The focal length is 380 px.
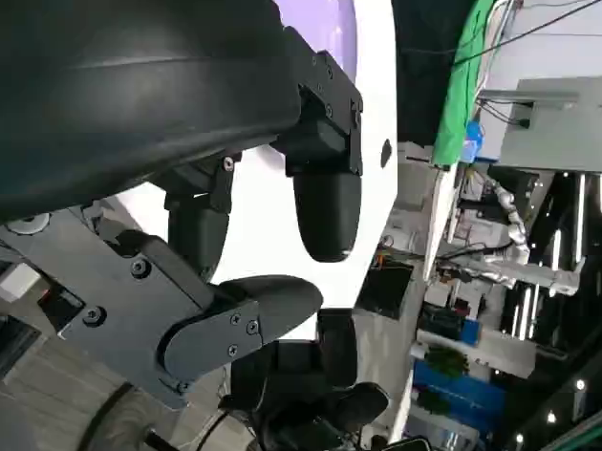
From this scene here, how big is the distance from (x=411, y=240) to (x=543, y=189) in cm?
250.4

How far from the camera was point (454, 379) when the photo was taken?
445.2 cm

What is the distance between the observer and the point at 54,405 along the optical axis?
0.984m

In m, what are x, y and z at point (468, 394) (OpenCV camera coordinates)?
(1.966, 1.988, 4.346)

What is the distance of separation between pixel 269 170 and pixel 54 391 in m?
0.992

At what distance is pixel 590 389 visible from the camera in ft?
11.260

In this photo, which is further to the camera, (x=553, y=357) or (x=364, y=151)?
(x=553, y=357)

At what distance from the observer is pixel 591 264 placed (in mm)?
3827

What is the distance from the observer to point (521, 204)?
2.365 metres

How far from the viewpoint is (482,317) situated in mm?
4443

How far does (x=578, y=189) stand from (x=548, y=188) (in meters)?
0.312

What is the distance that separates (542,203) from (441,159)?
3.833 metres

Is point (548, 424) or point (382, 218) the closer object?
point (382, 218)

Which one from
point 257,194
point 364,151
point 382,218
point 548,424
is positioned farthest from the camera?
point 548,424

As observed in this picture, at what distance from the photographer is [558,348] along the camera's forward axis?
407.2 cm

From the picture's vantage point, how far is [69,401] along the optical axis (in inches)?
40.15

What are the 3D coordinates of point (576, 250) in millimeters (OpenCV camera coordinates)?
(2840, 262, 3793)

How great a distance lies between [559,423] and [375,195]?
14.504 ft

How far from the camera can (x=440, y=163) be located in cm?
101.9

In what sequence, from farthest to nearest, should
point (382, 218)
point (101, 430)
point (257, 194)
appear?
point (101, 430) > point (382, 218) > point (257, 194)

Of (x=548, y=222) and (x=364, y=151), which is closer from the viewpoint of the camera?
(x=364, y=151)

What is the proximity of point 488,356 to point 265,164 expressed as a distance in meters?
4.790

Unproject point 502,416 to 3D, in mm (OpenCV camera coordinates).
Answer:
(2255, 2149, 4138)
